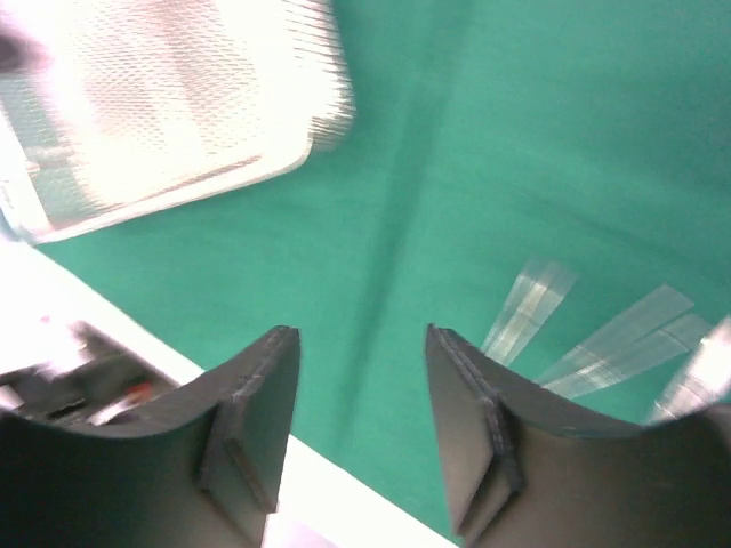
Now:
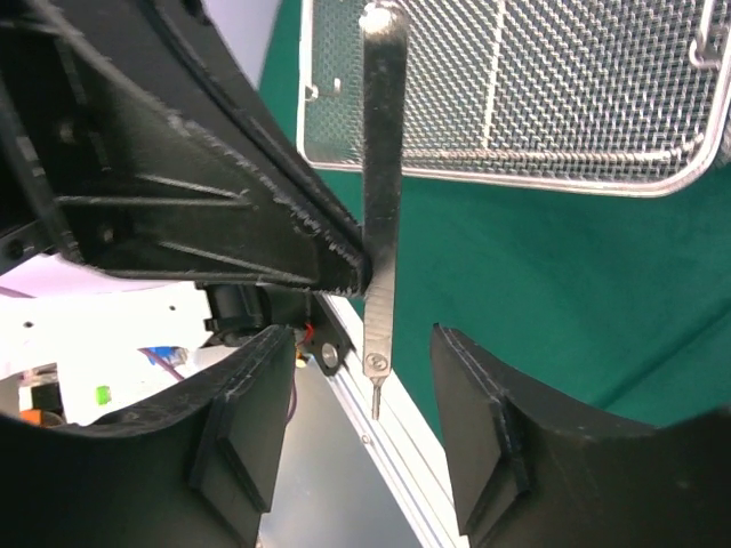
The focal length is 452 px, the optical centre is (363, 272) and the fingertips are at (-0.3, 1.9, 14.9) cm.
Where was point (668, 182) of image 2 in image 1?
[289, 164]
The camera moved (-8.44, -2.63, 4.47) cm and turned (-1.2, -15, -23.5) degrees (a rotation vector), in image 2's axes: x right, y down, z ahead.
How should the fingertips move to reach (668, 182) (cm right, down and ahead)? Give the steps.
Same point in image 1: (289, 164)
Lens distortion: small
With the camera's turn undone = (289, 164) rotated by (1.2, 15, 23.5) degrees = (456, 157)
Disparity in x = 456 - 668 = -212 px
Pixels from centre = 456 - 363 = 93 px
Depth = (focal length · move right - pixels from centre · move ahead) / disparity = (452 · (-8.44) - 93 · 4.47) / (-212) = (-3814.88 - 415.71) / (-212) = -4230.59 / (-212) = 20.0 cm
Right of the camera ≈ 13.7 cm
Down from the camera ≈ -4.1 cm
From the fingertips = (right, down, depth) - fingertips = (13.7, -4.1, 20.0) - (-0.3, 1.9, 14.9) = (14.0, -6.0, 5.1) cm
If I closed now, would that point be between the fingertips? no
